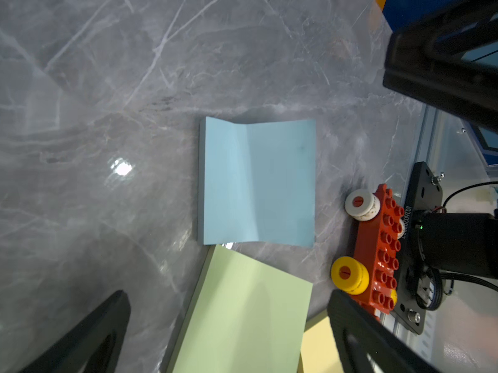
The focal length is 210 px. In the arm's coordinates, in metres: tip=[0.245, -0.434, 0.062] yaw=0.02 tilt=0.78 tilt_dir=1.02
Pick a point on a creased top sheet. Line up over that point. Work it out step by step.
Creased top sheet: pixel (256, 181)
Spot straight below the gripper: (200, 280)
Error right in the image ≈ 0.038 m
Error up in the image ≈ 0.059 m
Image right, in the arm's axes = (cos(yaw), sin(yaw)) = (cos(0.02), sin(0.02)) = (1.000, 0.020)
Image up, in the arm's axes = (-sin(yaw), cos(yaw)) = (-0.020, 1.000)
Move = error right * image right + error up * image up = 0.038 * (1.000, 0.020) + 0.059 * (-0.020, 1.000) = (0.037, 0.060) m
Target = tip + move = (0.245, -0.434) + (0.037, 0.060) = (0.282, -0.374) m
Length of the move = sqrt(0.037^2 + 0.060^2) = 0.070 m
Lined up before the move (within 0.02 m)? 0.070 >= 0.02, so no
